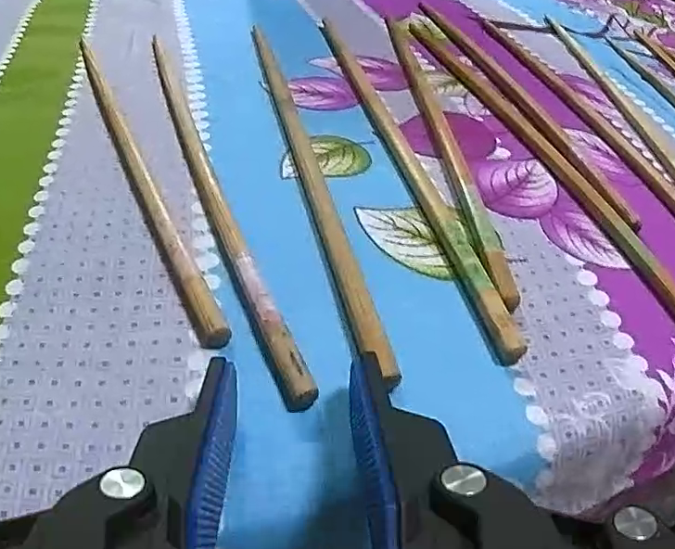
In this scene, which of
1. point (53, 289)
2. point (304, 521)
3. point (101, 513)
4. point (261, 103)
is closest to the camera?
point (101, 513)

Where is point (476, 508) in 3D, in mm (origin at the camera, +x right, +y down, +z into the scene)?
(20, 33, 74)

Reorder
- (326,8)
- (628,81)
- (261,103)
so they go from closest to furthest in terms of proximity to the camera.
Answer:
1. (261,103)
2. (628,81)
3. (326,8)

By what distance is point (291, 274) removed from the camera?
0.538 ft

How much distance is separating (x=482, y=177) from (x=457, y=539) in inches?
6.27

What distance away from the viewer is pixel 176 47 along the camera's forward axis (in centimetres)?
27.9

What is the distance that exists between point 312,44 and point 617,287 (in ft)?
0.674

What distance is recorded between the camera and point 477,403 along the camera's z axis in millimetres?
136

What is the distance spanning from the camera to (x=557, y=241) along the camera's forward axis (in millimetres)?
185

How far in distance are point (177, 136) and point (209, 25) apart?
128 millimetres

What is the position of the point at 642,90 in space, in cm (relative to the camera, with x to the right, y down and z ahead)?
(18.3, -10.5, 29.0)

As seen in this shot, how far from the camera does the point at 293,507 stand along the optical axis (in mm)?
115

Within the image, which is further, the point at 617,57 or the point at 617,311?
the point at 617,57

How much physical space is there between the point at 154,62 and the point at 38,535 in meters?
0.251

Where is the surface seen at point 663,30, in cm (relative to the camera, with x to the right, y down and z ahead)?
(27.3, -19.4, 38.2)

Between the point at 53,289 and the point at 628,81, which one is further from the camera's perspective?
the point at 628,81

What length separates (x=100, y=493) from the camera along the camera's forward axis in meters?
0.074

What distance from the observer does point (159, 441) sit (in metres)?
0.091

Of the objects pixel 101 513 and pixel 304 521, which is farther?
pixel 304 521

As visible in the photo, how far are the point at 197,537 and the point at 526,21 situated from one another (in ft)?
1.262

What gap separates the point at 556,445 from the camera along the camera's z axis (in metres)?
0.128

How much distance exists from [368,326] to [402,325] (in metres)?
0.013

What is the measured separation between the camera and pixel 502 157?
221 millimetres
